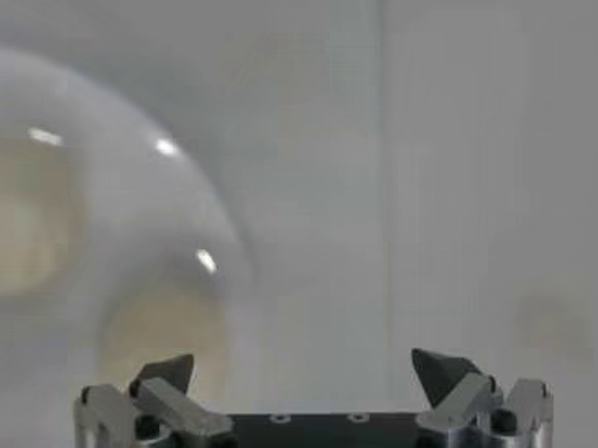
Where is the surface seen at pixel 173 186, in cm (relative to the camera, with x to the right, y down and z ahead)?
(-7.8, -2.3, 33.2)

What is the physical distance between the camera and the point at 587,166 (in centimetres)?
39.3

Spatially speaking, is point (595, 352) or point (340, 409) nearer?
point (595, 352)

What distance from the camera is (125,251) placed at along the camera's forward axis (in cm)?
32.1

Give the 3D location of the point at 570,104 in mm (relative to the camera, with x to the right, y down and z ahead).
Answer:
(200, -88, 406)

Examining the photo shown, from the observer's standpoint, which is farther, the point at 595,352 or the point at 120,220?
the point at 595,352

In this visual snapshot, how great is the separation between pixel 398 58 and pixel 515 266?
22.5 centimetres

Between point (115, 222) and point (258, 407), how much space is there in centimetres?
16.0

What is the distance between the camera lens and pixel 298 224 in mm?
428

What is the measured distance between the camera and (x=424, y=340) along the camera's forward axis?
0.472 metres

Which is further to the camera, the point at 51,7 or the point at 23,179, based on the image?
the point at 51,7

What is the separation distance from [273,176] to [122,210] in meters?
0.132

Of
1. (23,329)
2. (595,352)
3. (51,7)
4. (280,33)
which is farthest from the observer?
(280,33)

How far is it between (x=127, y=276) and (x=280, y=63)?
21.7 cm

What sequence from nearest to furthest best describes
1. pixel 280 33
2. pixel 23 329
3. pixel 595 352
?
1. pixel 23 329
2. pixel 595 352
3. pixel 280 33

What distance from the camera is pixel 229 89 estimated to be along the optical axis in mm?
398

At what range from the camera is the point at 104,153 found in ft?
1.015

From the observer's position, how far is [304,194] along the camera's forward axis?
436mm

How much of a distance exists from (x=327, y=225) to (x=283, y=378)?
129 mm

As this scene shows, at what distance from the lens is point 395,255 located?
1.640 feet

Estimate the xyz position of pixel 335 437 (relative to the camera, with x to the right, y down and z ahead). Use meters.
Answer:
(0.010, 0.061, 0.153)

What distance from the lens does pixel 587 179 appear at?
1.287ft

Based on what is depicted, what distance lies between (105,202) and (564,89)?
1.104 feet
